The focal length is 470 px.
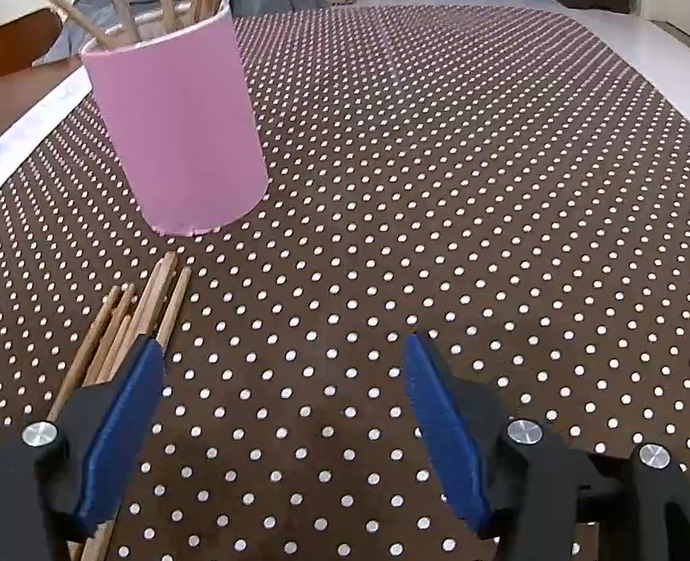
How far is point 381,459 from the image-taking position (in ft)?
0.510

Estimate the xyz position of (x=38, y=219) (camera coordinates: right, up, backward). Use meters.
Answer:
(-0.202, 0.036, -0.267)

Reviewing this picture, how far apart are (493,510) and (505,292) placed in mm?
145

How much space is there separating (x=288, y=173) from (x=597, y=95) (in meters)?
0.269

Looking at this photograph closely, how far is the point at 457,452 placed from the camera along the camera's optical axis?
85mm

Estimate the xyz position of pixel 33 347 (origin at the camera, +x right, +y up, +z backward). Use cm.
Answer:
(-14.9, -3.7, -19.4)

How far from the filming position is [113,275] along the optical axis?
22.6 cm

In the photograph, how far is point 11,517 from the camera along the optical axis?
5.1cm

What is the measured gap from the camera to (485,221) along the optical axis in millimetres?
237

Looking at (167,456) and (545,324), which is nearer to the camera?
(167,456)

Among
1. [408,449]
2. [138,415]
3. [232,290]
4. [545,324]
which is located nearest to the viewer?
[138,415]

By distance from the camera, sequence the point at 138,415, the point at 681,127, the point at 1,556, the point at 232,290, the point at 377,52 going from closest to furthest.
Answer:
the point at 1,556, the point at 138,415, the point at 232,290, the point at 681,127, the point at 377,52

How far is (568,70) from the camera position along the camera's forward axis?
375 millimetres

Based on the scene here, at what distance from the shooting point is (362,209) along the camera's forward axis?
251 millimetres

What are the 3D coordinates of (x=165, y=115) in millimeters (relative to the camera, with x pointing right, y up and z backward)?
(-82, 75, -197)

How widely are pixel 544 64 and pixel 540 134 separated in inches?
5.70

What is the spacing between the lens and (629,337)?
0.179m

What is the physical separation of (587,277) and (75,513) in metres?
0.216

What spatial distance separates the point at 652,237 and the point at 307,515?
0.216 meters

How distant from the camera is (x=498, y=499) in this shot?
7.2cm

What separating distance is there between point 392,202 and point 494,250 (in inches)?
2.48

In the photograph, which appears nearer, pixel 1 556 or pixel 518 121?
pixel 1 556

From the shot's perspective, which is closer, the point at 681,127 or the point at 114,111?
the point at 114,111
